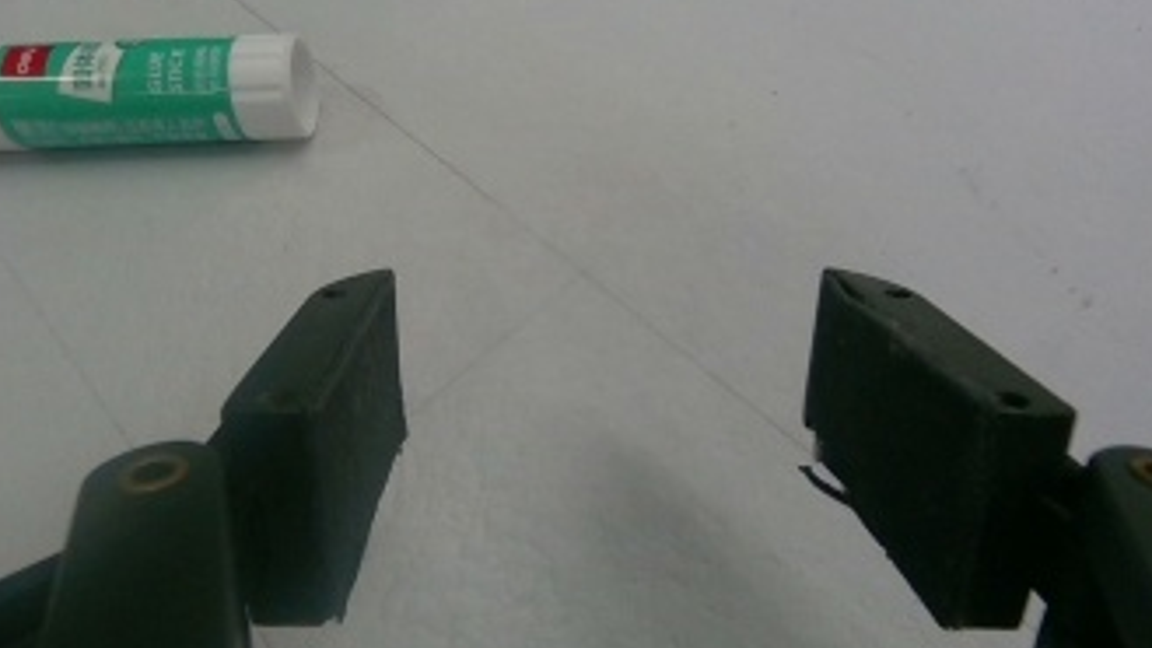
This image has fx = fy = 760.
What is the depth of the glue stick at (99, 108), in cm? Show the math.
Real span ≈ 2.3 cm
Edge pixels: (97, 44), (101, 146)
Span in the image = √((101 - 97)² + (146 - 44)²) = 102 px
Distance from the camera = focal length · real span / span in the image = 760 · 2.3 / 102 = 17.1 cm
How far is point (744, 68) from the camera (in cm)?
20.7
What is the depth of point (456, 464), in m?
0.143
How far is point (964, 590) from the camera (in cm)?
7.2
